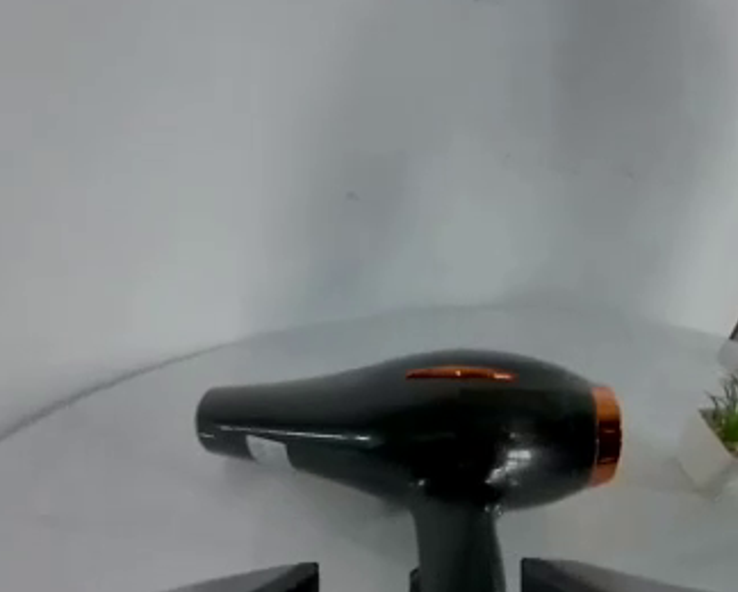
- depth at the spot at (310,174): 300 millimeters
- depth diff the spot at (288,119) - the spot at (572,579): 221 millimeters
- the spot at (351,265) depth beyond the spot at (290,169): 47 millimeters
